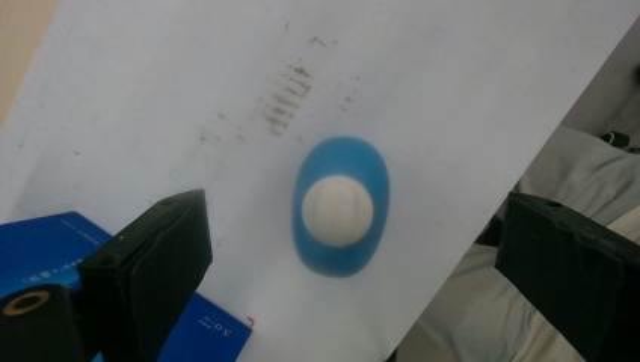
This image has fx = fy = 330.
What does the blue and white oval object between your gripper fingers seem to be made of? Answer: Plastic
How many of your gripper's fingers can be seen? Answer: Two
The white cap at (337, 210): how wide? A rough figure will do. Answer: Approximately 0.03 m.
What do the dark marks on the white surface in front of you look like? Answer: Smudged, roughly parallel short streaks
